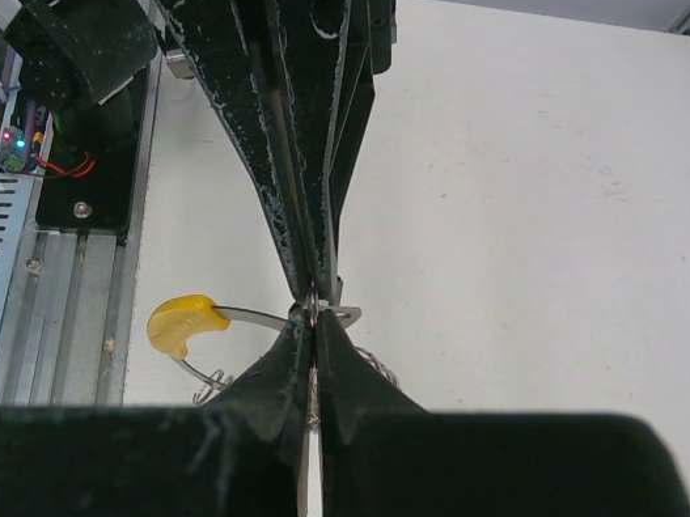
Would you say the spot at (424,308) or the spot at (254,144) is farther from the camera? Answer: The spot at (424,308)
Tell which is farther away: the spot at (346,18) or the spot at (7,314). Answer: The spot at (7,314)
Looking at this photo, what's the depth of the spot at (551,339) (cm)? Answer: 44.8 centimetres
